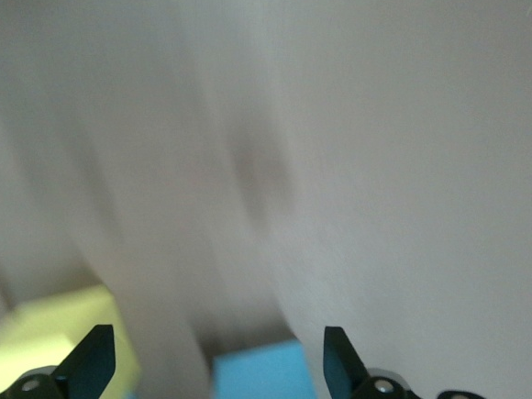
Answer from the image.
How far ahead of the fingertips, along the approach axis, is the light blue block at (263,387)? about 43 millimeters
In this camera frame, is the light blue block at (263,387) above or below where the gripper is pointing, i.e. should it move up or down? down
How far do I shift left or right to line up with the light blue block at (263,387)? right 24 millimeters
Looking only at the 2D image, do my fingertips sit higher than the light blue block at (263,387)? yes
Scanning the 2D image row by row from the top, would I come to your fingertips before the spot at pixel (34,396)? yes
